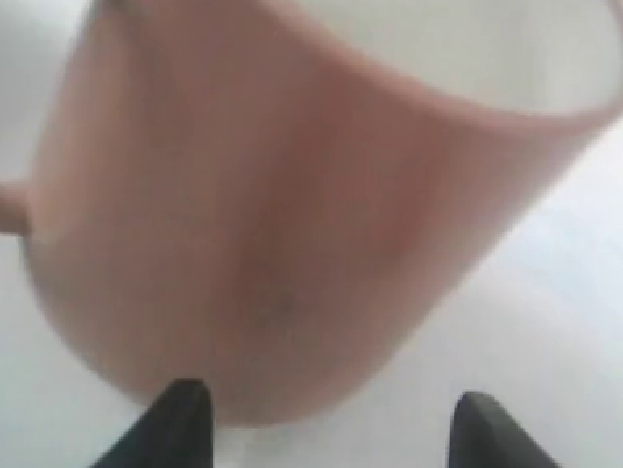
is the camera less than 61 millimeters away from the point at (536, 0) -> no
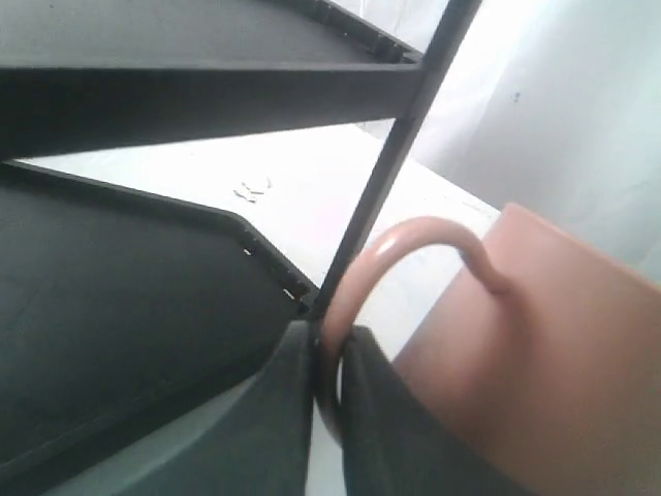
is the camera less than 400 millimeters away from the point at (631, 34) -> no
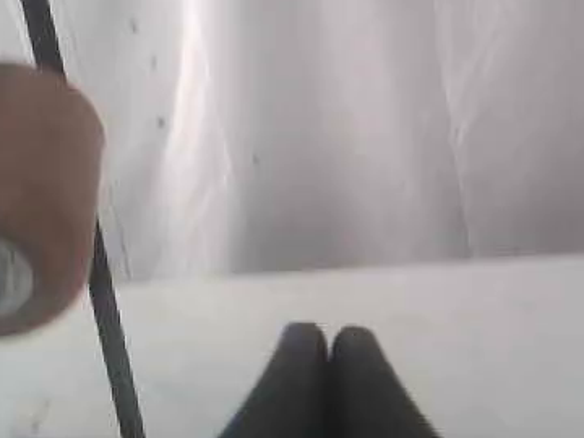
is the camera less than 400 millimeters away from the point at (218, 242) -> no
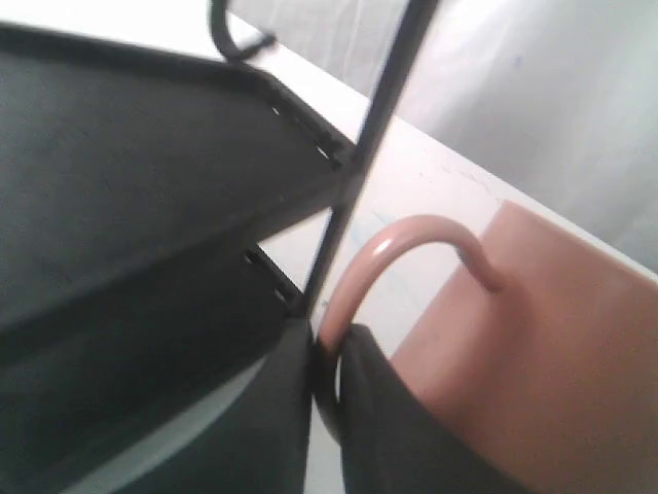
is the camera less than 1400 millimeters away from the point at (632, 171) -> yes
